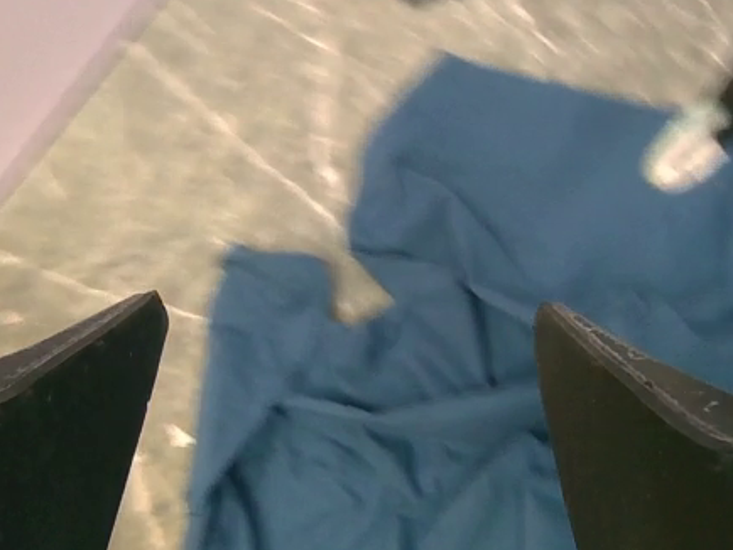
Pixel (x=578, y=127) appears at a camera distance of 0.513 m.
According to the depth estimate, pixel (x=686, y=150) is 0.254 m from the camera.
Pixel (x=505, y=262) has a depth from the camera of 0.477 m.
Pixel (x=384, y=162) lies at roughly 0.521 m from the camera.
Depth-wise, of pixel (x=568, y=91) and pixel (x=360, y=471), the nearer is pixel (x=360, y=471).
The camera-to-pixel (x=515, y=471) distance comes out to 0.407 m.
